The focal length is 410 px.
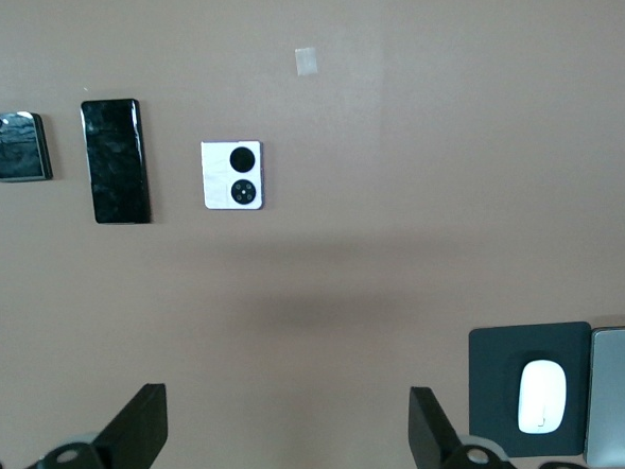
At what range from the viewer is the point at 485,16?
18.65 inches

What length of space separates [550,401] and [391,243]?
31.1 centimetres

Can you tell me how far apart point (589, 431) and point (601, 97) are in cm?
44.8

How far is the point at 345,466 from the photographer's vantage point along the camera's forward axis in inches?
23.79

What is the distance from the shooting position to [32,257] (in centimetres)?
56.5

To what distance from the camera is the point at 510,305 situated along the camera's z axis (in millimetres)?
541

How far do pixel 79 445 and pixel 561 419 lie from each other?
25.21 inches

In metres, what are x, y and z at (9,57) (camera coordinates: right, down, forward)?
(-0.378, -0.220, 0.513)

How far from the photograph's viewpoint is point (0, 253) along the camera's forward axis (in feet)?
1.857

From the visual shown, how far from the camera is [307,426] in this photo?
0.594m

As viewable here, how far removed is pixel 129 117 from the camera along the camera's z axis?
1.691ft

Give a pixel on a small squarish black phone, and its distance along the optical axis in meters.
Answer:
(15, 149), 0.526 meters

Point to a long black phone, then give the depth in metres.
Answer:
[116, 159], 0.528 metres

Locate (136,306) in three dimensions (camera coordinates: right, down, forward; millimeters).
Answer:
(-245, 100, 570)

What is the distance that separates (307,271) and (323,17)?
31.1 cm

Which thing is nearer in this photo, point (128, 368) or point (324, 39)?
point (324, 39)

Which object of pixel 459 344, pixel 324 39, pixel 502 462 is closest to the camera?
pixel 502 462

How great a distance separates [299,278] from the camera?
550 millimetres

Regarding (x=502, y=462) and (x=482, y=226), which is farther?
(x=482, y=226)

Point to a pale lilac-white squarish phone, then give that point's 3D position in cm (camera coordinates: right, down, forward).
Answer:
(231, 175), at (-10.2, -7.4, 52.0)
